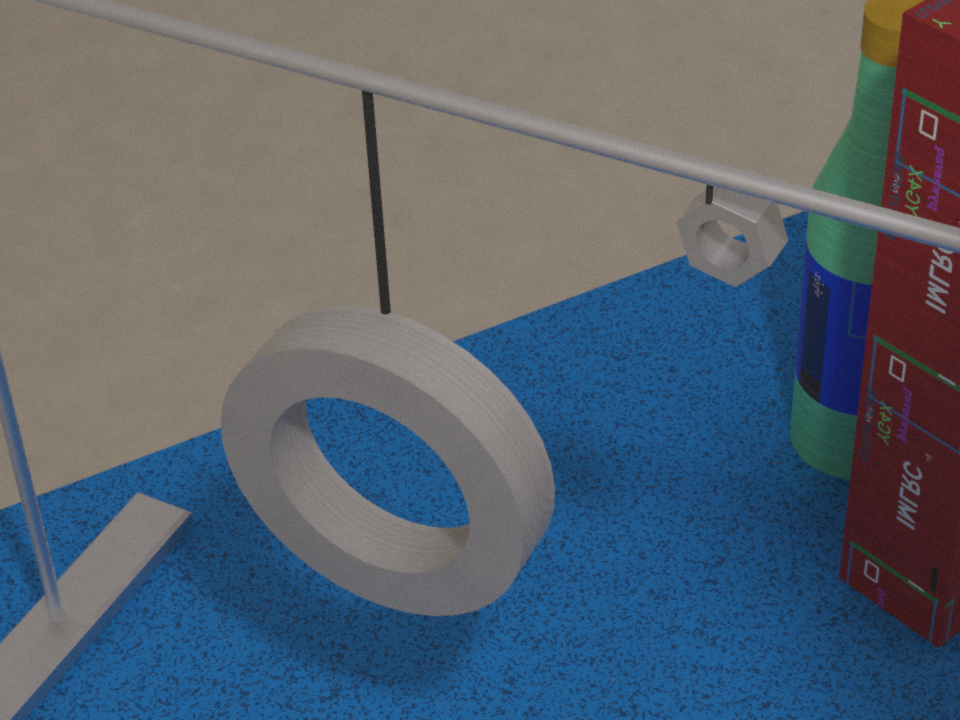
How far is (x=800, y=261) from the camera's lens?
108.1 cm

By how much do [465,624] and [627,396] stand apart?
164 millimetres

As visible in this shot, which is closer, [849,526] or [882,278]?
[882,278]

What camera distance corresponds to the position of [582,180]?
8.542ft

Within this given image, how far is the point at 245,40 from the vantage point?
24.77 inches

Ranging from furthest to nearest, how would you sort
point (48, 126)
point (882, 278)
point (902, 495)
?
1. point (48, 126)
2. point (902, 495)
3. point (882, 278)

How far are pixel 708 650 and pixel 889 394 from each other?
140mm

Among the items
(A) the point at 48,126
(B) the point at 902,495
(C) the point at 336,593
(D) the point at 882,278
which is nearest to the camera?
(D) the point at 882,278

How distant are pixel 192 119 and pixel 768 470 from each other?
1.880 m

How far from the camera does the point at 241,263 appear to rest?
2.501 metres

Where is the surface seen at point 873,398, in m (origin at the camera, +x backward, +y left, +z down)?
(-0.835, -0.158, 0.015)

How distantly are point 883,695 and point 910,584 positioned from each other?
1.89 inches

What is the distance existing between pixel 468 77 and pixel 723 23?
36.9cm

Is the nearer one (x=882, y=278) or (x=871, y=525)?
(x=882, y=278)

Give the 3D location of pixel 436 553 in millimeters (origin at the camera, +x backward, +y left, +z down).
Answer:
(-716, 15, 67)

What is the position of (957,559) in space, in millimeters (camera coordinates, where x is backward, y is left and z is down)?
(-846, -194, 81)

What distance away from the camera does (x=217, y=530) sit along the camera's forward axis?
94.8cm

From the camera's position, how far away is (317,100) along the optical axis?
2.760m

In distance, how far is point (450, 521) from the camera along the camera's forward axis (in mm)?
947

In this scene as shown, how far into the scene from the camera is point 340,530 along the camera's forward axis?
727 millimetres

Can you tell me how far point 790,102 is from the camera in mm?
2718

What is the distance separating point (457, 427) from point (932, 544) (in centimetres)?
27.8
